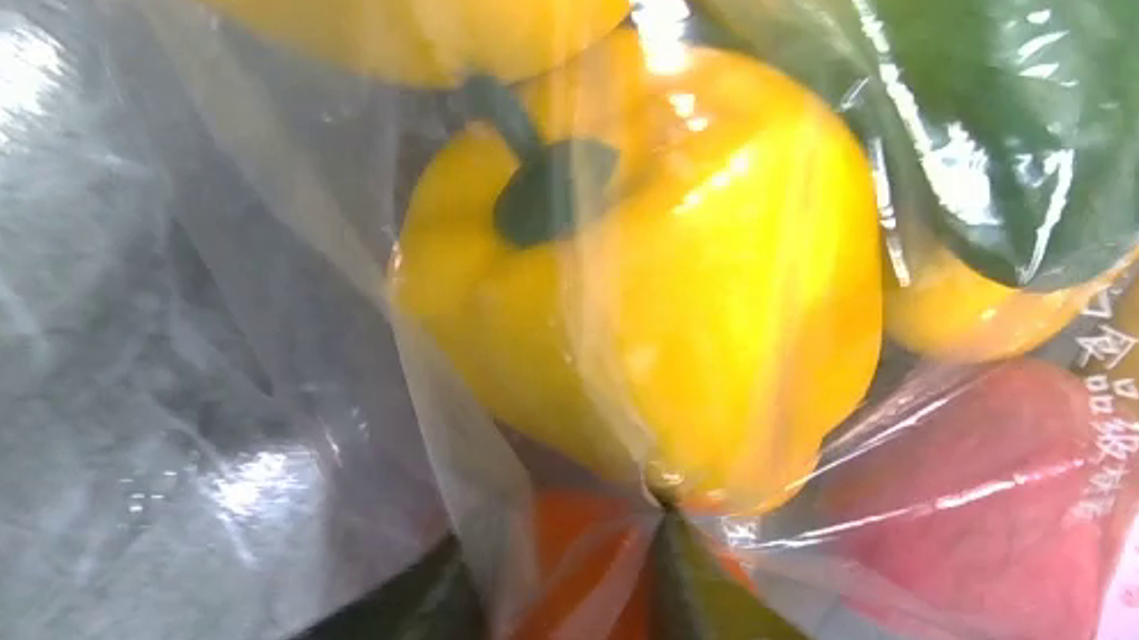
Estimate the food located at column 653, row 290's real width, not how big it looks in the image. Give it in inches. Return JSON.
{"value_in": 2.9}

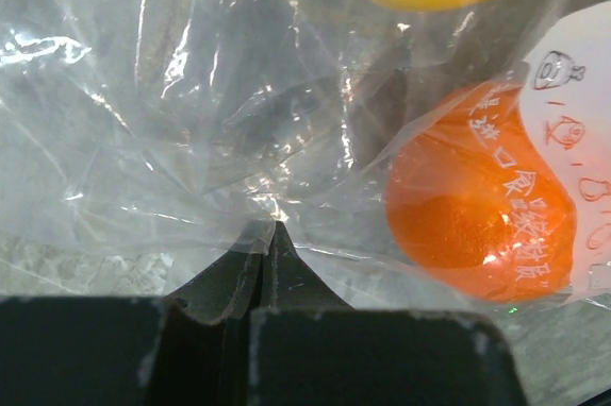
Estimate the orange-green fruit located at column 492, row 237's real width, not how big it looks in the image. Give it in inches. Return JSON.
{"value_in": 2.0}

